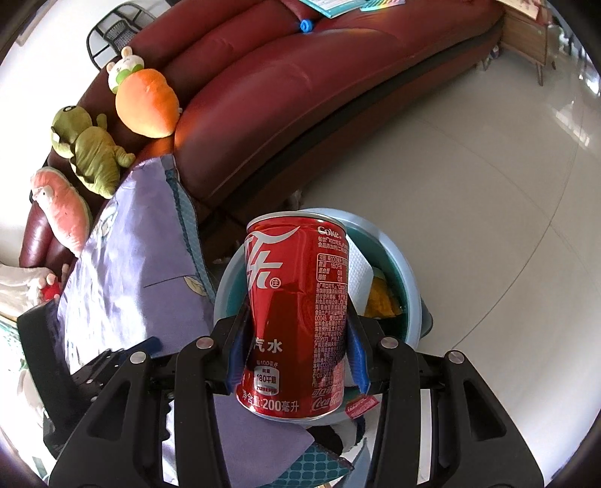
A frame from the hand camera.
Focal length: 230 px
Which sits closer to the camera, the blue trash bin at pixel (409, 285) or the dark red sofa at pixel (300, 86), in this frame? Should be the blue trash bin.
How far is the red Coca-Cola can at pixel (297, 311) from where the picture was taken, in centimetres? Approximately 8.6 centimetres.
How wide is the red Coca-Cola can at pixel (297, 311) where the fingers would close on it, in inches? That'd be about 1.6 inches.
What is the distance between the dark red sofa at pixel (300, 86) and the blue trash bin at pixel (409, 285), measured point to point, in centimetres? 48.8 centimetres or so.
